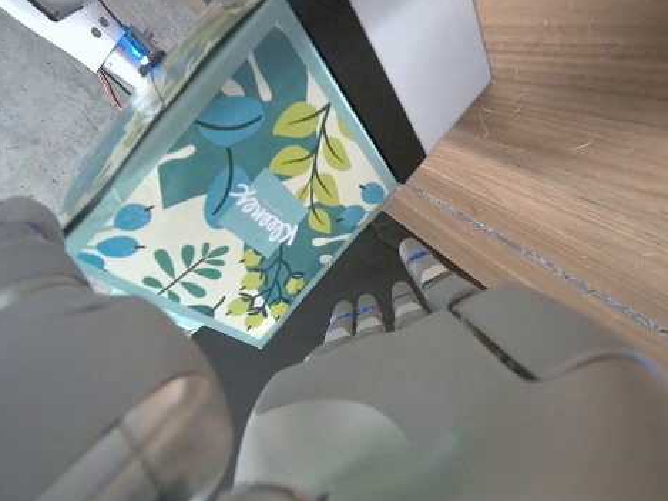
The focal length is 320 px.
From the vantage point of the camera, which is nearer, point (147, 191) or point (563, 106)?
point (147, 191)

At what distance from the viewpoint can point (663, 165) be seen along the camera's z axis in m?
0.143

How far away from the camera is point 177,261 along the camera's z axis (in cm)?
14.7

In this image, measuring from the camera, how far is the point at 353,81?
0.487 ft

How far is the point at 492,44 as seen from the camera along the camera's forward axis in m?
0.172

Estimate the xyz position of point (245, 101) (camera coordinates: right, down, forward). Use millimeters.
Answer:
(-35, -54, 130)

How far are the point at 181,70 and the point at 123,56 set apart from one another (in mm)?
306

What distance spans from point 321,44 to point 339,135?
36mm

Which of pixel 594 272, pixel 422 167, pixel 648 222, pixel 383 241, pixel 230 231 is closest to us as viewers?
pixel 230 231

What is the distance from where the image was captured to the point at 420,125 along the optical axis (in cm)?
17.8

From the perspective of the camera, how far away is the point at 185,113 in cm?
12.3

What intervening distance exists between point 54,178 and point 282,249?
37.39 inches

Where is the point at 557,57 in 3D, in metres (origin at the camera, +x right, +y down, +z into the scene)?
(0.107, -0.084, 0.147)

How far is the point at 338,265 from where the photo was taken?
2.863ft

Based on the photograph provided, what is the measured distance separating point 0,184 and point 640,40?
112.3 centimetres

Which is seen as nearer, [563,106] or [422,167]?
[563,106]

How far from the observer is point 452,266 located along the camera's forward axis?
2.233ft

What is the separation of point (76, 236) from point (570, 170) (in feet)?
0.851

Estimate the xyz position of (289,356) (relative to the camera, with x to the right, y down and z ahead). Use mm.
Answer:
(-110, 251, 822)

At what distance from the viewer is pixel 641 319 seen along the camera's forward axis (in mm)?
256

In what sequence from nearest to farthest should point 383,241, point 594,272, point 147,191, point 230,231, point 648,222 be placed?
point 147,191, point 230,231, point 648,222, point 594,272, point 383,241

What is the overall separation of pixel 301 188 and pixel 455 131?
0.576 ft

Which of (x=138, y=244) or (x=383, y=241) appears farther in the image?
(x=383, y=241)
